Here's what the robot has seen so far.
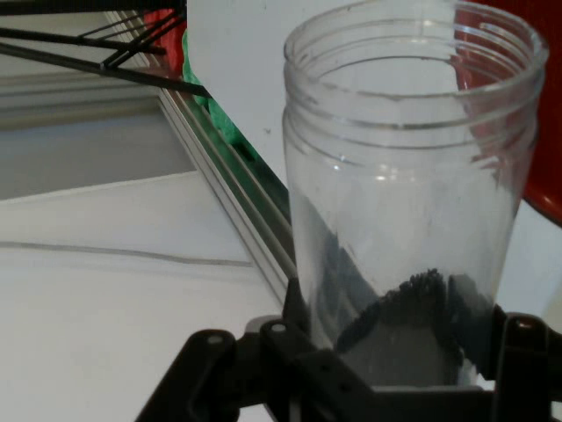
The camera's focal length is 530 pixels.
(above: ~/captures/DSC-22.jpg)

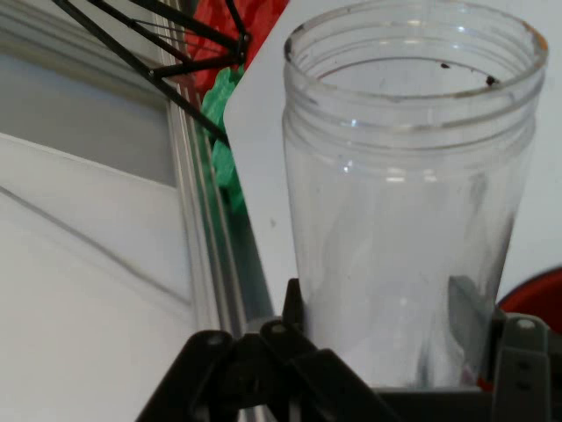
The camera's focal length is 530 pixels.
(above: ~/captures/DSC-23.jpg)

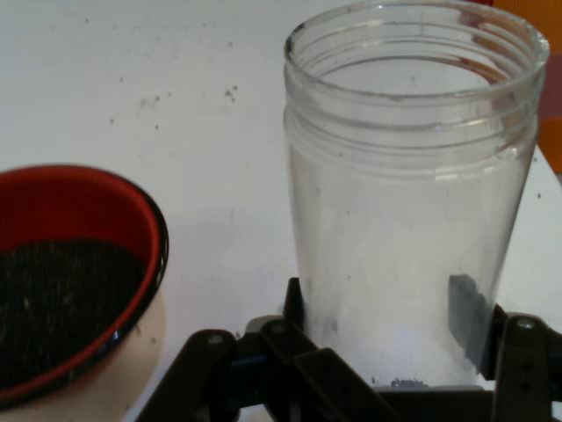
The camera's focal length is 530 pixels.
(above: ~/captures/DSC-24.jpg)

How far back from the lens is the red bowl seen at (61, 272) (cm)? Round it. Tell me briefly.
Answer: Depth: 29 cm.
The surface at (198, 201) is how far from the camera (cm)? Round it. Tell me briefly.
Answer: 37 cm, roughly.
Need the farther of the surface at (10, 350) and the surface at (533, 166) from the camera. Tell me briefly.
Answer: the surface at (533, 166)
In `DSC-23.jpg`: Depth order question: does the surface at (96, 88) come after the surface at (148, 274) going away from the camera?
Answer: yep
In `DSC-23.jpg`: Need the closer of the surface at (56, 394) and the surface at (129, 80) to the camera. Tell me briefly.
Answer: the surface at (56, 394)
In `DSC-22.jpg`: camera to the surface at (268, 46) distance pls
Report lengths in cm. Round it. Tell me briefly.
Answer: That's 54 cm.
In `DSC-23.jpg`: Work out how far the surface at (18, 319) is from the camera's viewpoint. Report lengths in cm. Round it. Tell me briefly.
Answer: I'd say 65 cm.
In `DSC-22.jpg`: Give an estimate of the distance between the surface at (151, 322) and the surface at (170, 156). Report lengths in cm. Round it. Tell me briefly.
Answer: My estimate is 40 cm.
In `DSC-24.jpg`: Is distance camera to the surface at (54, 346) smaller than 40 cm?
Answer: yep
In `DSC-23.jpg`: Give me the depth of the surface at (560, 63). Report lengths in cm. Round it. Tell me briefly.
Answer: 40 cm.
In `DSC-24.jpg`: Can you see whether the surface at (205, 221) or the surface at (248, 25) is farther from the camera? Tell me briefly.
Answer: I'd go with the surface at (248, 25).
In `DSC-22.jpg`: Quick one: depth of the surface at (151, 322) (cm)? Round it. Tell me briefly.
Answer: 66 cm from the camera.
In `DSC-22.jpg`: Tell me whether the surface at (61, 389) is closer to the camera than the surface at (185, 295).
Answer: yep
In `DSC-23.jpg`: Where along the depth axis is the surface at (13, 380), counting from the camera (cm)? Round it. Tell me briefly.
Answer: The camera is 60 cm from the surface at (13, 380).
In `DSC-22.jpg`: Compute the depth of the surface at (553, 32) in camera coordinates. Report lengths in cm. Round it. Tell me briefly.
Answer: Somewhere near 23 cm.
